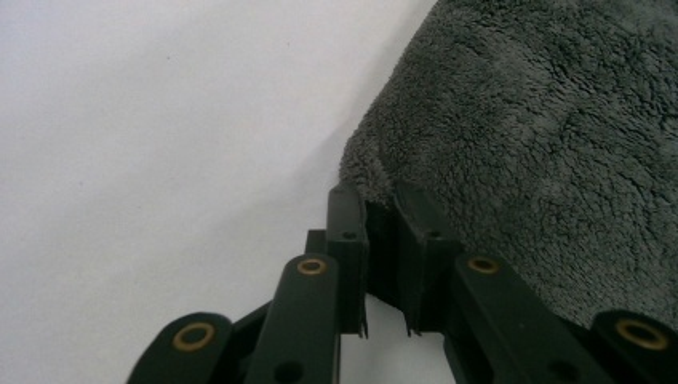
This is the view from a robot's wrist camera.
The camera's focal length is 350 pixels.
**Give me the range from the camera to the spot at (178, 31). I need it in cm. Just the number.**
13.8

**I'd like the distance from the camera to the spot at (159, 247). I need it in cm. Just the number.**
11.0

**Need depth of the spot at (581, 226) from the camera. I need it in cm. Just the number.**
11.3

**Distance of the spot at (227, 308) from the lens? I need it in cm. Just the number.**
10.7

